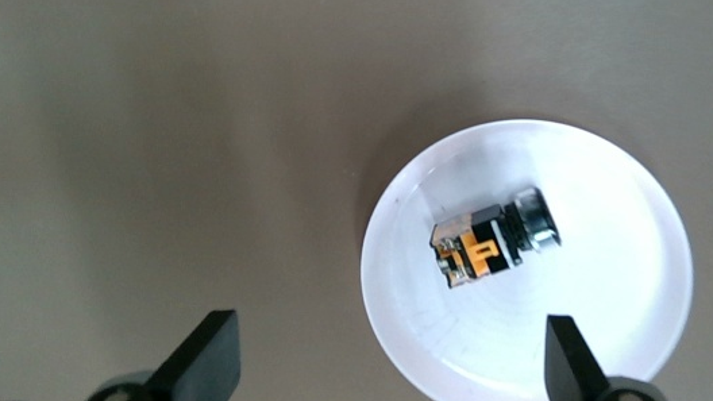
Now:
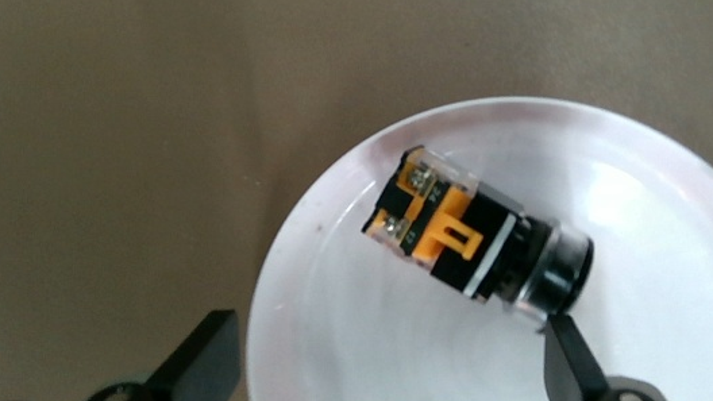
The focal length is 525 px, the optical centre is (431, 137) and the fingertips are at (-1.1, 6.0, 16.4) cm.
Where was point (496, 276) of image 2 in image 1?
[513, 244]
